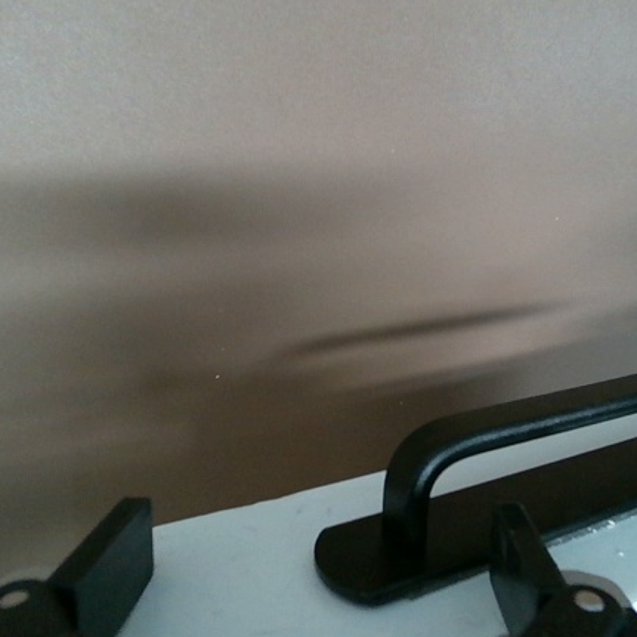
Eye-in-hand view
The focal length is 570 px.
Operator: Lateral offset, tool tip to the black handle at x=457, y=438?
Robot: right 3.7 centimeters
